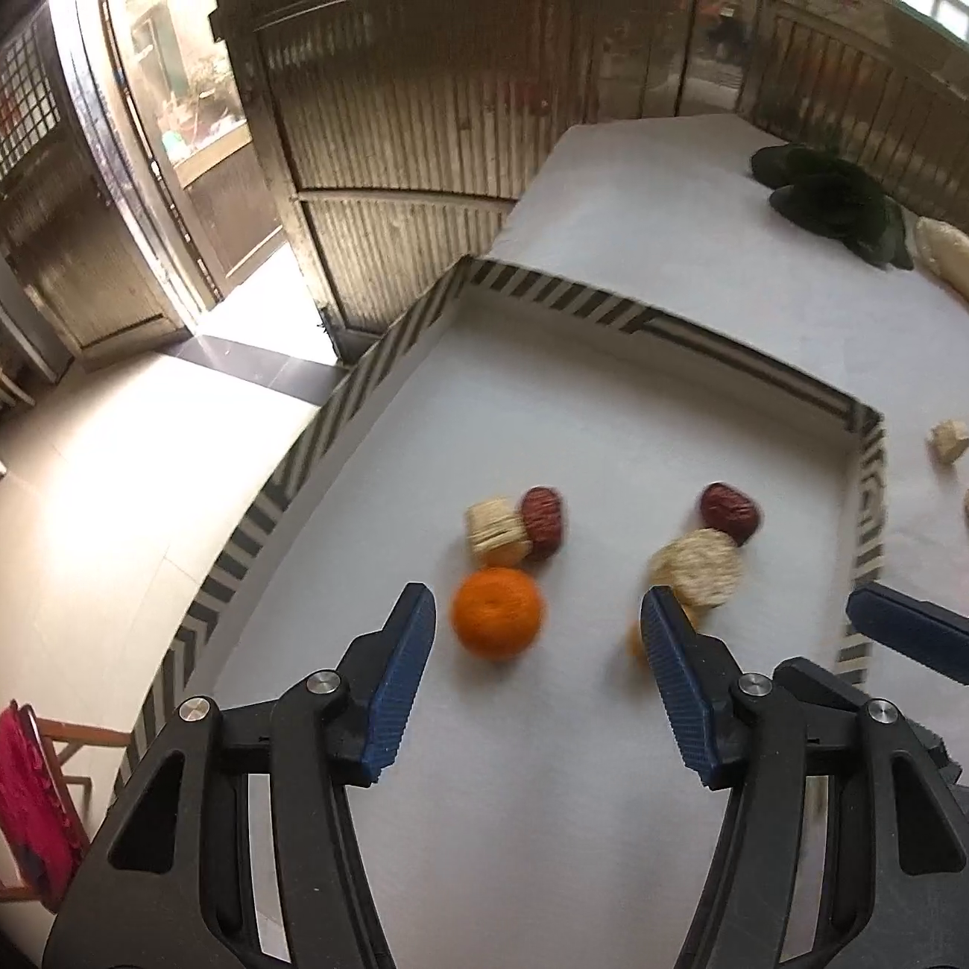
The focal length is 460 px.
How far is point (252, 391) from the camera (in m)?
1.222
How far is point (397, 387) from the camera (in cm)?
20.6
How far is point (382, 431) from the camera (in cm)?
19.9
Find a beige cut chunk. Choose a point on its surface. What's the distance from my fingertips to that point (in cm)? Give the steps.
Where the fingertips would meet: pixel (535, 606), depth ≈ 13.1 cm
Beige cut chunk: pixel (498, 540), depth ≈ 15.2 cm
Ahead = object depth - fingertip depth = 15.2 - 13.1 = 2.1 cm
Right of the fingertips ≈ -1.2 cm
Down from the fingertips ≈ -1.7 cm
Straight-line distance = √(ahead² + right² + down²) = √(2.1² + (-1.2)² + (-1.7)²) = 3.0 cm
